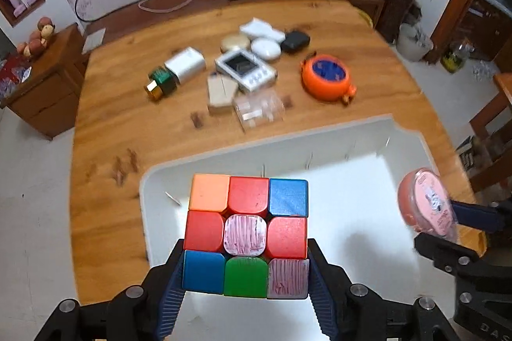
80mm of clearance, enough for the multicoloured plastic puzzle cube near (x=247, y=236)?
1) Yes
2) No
1) Yes
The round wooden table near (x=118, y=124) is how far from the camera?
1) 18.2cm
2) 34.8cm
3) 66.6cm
2) 34.8cm
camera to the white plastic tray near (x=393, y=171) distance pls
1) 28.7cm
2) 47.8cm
1) 28.7cm
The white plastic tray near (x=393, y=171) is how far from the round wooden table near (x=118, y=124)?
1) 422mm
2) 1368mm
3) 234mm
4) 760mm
1) 422mm
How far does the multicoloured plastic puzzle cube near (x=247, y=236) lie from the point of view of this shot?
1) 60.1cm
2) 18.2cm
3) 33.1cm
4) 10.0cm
4) 10.0cm
